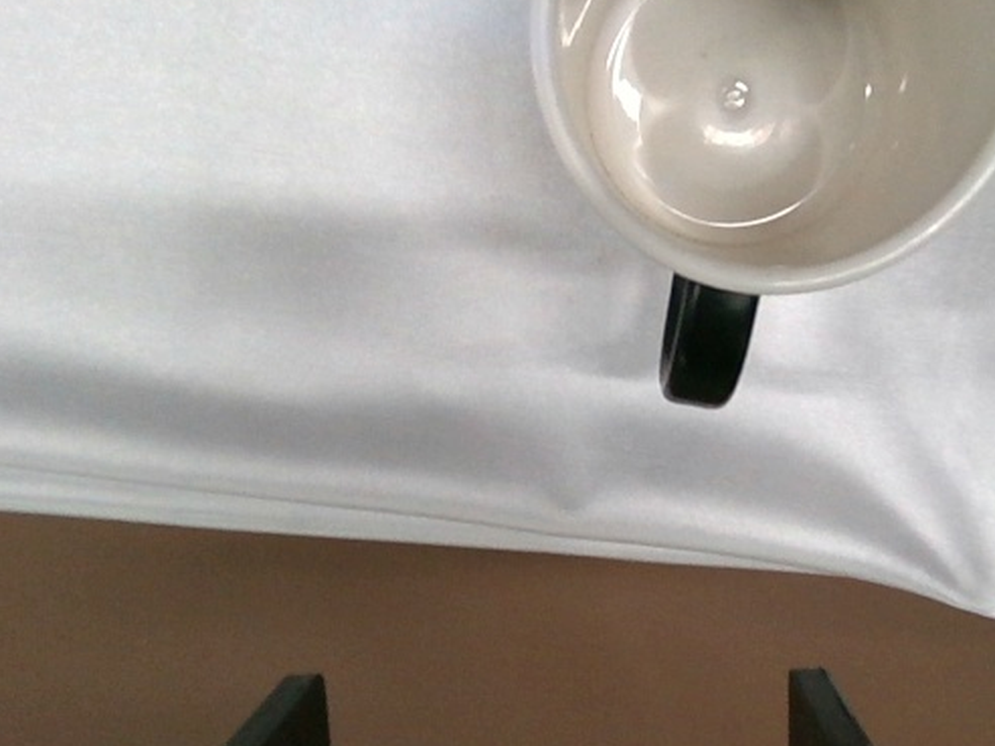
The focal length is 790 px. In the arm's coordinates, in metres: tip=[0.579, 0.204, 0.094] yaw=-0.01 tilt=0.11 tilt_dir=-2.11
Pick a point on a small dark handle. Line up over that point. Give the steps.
Small dark handle: pixel (708, 322)
Going straight down, the gripper lands at: (588, 536)
Gap right in the picture ≈ 0.032 m
Gap up in the picture ≈ 0.072 m
Picture right, in the arm's axes = (cos(yaw), sin(yaw)) = (cos(-0.01), sin(-0.01)) = (1.000, -0.010)
Picture up, in the arm's axes = (-sin(yaw), cos(yaw)) = (0.010, 1.000)
Move = gap right * picture right + gap up * picture up = 0.032 * (1.000, -0.010) + 0.072 * (0.010, 1.000) = (0.033, 0.072) m
Goal = tip + move = (0.579, 0.204) + (0.033, 0.072) = (0.612, 0.276) m
Distance to move = sqrt(0.033^2 + 0.072^2) = 0.079 m
Already lined up (within 0.02 m)? 0.079 >= 0.02, so no
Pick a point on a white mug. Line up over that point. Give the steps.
White mug: pixel (779, 91)
Going straight down, the gripper lands at: (588, 536)
Gap right in the picture ≈ 0.057 m
Gap up in the picture ≈ 0.131 m
Picture right, in the arm's axes = (cos(yaw), sin(yaw)) = (cos(-0.01), sin(-0.01)) = (1.000, -0.010)
Picture up, in the arm's axes = (-sin(yaw), cos(yaw)) = (0.010, 1.000)
Move = gap right * picture right + gap up * picture up = 0.057 * (1.000, -0.010) + 0.131 * (0.010, 1.000) = (0.058, 0.130) m
Goal = tip + move = (0.579, 0.204) + (0.058, 0.130) = (0.637, 0.334) m
Distance to move = sqrt(0.058^2 + 0.130^2) = 0.142 m
Already lined up (within 0.02 m)? 0.142 >= 0.02, so no
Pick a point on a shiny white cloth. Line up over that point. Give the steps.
Shiny white cloth: pixel (294, 284)
Going straight down, the gripper lands at: (588, 536)
Gap right in the picture ≈ -0.088 m
Gap up in the picture ≈ 0.077 m
Picture right, in the arm's axes = (cos(yaw), sin(yaw)) = (cos(-0.01), sin(-0.01)) = (1.000, -0.010)
Picture up, in the arm's axes = (-sin(yaw), cos(yaw)) = (0.010, 1.000)
Move = gap right * picture right + gap up * picture up = -0.088 * (1.000, -0.010) + 0.077 * (0.010, 1.000) = (-0.087, 0.078) m
Goal = tip + move = (0.579, 0.204) + (-0.087, 0.078) = (0.492, 0.282) m
Distance to move = sqrt((-0.087)^2 + 0.078^2) = 0.117 m
Already lined up (within 0.02 m)? 0.117 >= 0.02, so no
